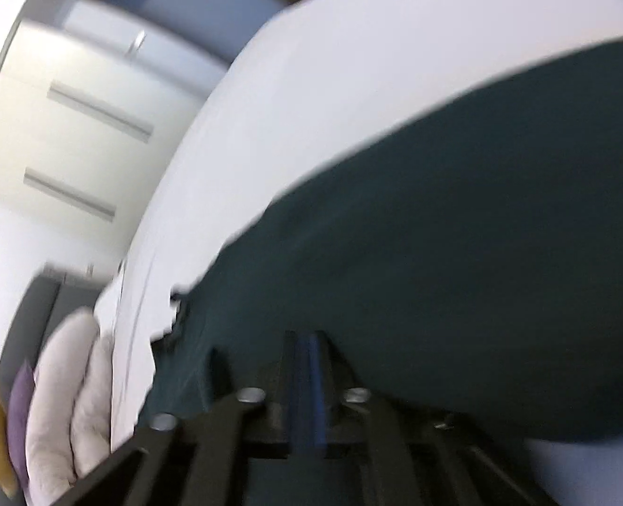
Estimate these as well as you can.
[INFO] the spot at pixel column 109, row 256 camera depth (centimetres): 216.9
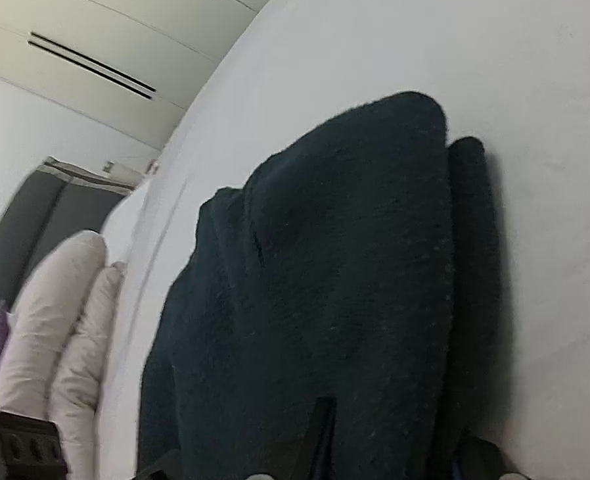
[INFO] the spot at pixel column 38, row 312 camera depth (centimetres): 86.2
